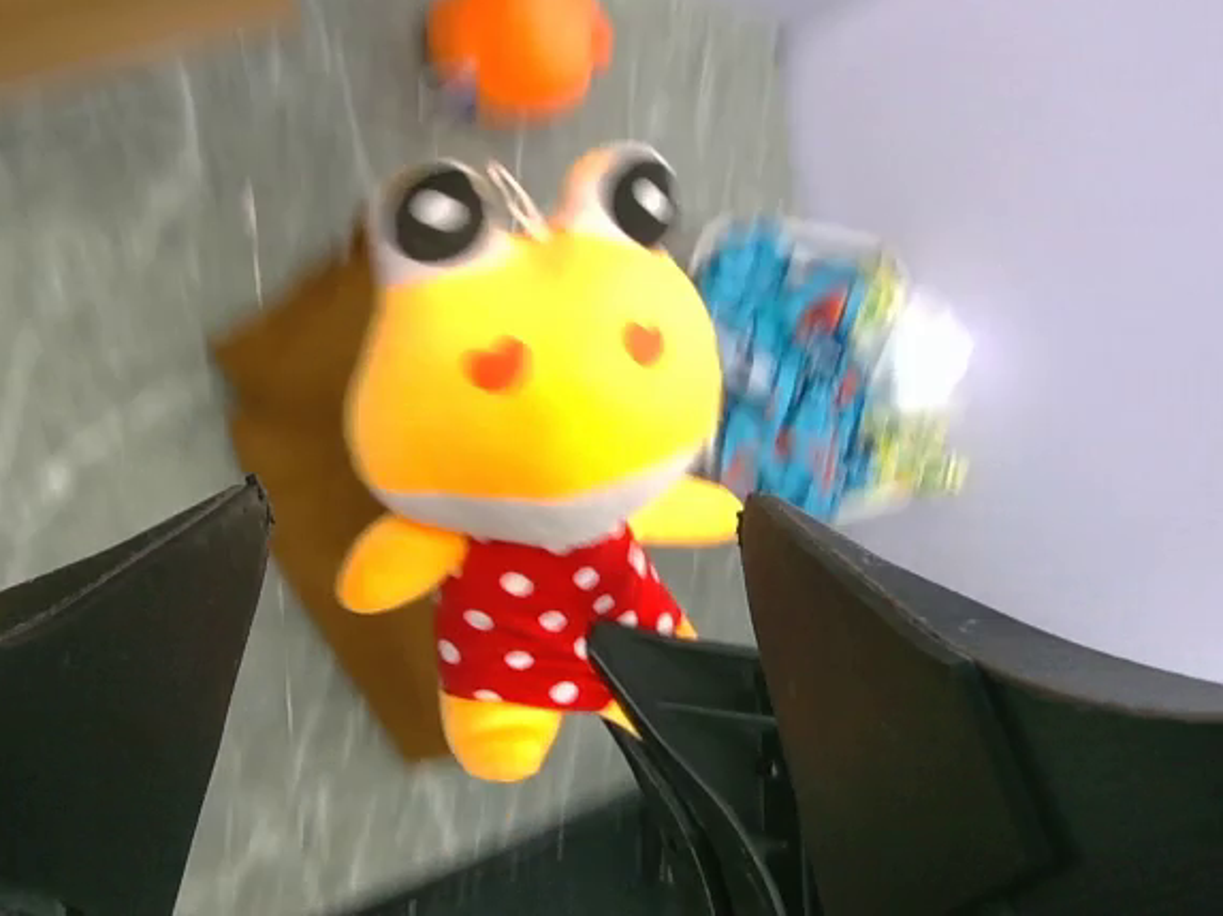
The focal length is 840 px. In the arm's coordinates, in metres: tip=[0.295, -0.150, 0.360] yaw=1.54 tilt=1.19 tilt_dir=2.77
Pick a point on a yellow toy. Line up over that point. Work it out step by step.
Yellow toy: pixel (532, 404)
Going straight down, the gripper lands at: (67, 538)
Error right in the image ≈ 0.040 m
Error up in the image ≈ 0.030 m
Image right, in the arm's axes = (cos(yaw), sin(yaw)) = (cos(1.54), sin(1.54)) = (0.031, 1.000)
Image up, in the arm's axes = (-sin(yaw), cos(yaw)) = (-1.000, 0.031)
Move = error right * image right + error up * image up = 0.040 * (0.031, 1.000) + 0.030 * (-1.000, 0.031) = (-0.029, 0.041) m
Goal = tip + move = (0.295, -0.150) + (-0.029, 0.041) = (0.266, -0.109) m
Length of the move = sqrt((-0.029)^2 + 0.041^2) = 0.050 m
Lined up to begin with (within 0.02 m)? 0.050 >= 0.02, so no
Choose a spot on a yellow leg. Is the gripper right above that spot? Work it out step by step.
Yellow leg: pixel (500, 739)
Going straight down, the gripper lands at: (67, 538)
Error right in the image ≈ 0.084 m
Error up in the image ≈ -0.066 m
Image right, in the arm's axes = (cos(yaw), sin(yaw)) = (cos(1.54), sin(1.54)) = (0.031, 1.000)
Image up, in the arm's axes = (-sin(yaw), cos(yaw)) = (-1.000, 0.031)
Move = error right * image right + error up * image up = 0.084 * (0.031, 1.000) + (-0.066) * (-1.000, 0.031) = (0.069, 0.082) m
Goal = tip + move = (0.295, -0.150) + (0.069, 0.082) = (0.364, -0.068) m
Length of the move = sqrt(0.069^2 + 0.082^2) = 0.107 m
Lined up (within 0.02 m)? 0.107 >= 0.02, so no
